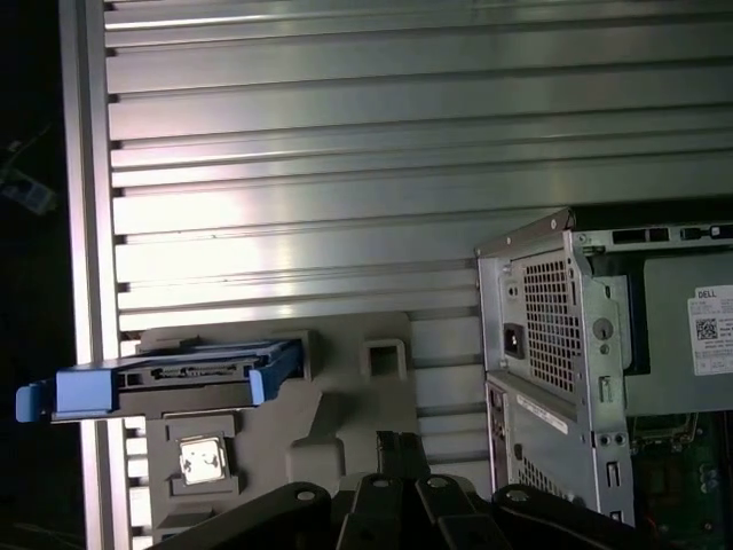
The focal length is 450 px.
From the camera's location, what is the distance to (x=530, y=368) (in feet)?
1.00

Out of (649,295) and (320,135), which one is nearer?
(649,295)

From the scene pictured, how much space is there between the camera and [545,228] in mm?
234

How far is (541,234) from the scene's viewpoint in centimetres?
23.9

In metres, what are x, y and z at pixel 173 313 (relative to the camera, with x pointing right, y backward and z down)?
(-0.159, -0.371, 0.027)

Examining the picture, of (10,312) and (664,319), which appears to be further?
(10,312)

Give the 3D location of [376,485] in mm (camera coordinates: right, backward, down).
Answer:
(2, -111, 50)

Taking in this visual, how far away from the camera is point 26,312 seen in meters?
1.17

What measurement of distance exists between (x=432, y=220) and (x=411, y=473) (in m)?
0.28

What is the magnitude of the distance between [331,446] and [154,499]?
219mm

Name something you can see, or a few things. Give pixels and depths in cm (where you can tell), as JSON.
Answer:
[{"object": "grey holder", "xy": [333, 414]}, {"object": "disk", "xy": [173, 376], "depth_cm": 21.7}, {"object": "counter", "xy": [345, 172], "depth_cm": 37.8}]

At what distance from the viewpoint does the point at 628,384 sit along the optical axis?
0.22 meters

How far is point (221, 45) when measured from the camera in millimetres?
380

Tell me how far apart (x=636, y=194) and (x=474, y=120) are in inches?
5.97

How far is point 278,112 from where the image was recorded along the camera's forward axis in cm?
37.9

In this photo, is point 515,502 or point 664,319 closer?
point 515,502

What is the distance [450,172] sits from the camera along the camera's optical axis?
0.38 meters

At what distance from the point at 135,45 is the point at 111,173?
11.2 centimetres
